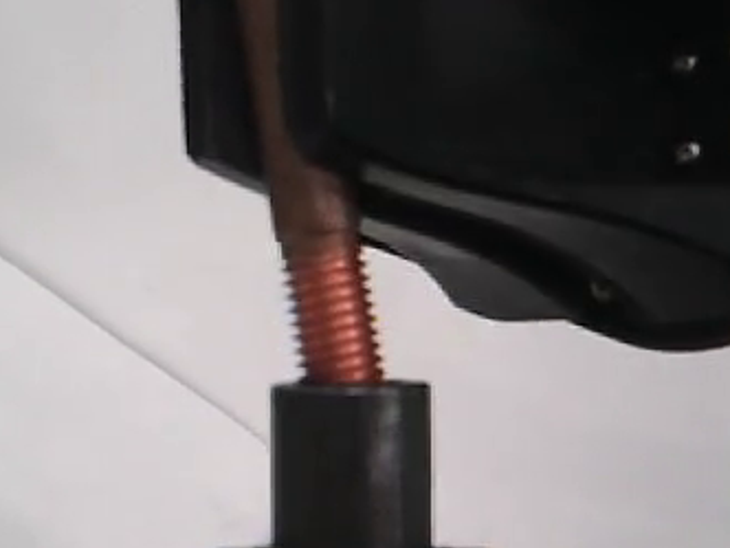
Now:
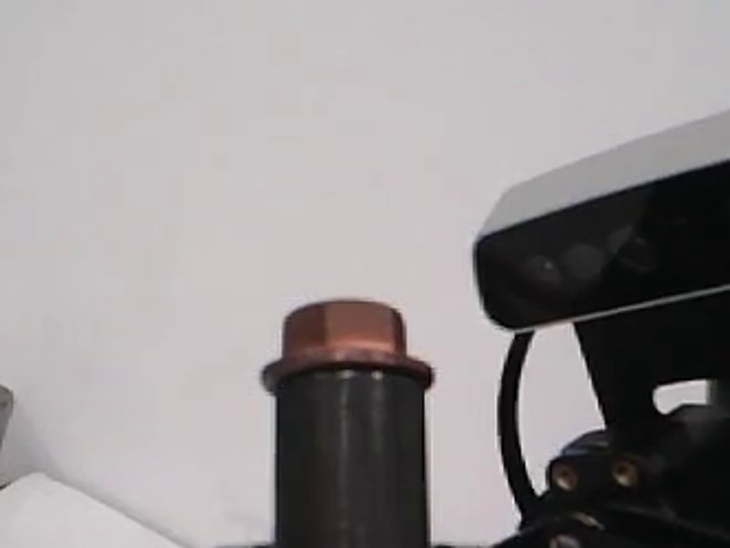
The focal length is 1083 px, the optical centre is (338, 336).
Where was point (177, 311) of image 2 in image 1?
[113, 71]
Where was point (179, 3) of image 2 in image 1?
out of view
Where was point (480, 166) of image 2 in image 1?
out of view
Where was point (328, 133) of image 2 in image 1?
out of view
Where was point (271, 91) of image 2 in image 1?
out of view
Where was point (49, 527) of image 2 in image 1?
out of view
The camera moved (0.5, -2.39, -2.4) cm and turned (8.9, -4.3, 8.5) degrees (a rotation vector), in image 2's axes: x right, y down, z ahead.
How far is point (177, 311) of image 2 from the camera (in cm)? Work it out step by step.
In image 1: (113, 71)
Lens distortion: small
Without the rotation = (113, 71) rotated by (-8.9, 4.3, -8.5) degrees = (178, 275)
Disparity in y = 275 - 311 = -36 px
Pixels from centre = 275 - 336 = -61 px
Depth = (focal length · move down - pixels from centre · move ahead) / disparity = (1083 · (-2.39) - (-61) · (-2.4)) / (-36) = (-2588.37 - 146.4) / (-36) = -2734.77 / (-36) = 76.0 cm
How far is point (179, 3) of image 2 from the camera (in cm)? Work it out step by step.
In image 1: out of view, so can't triangulate
Depth by eye ≈ 72.9 cm
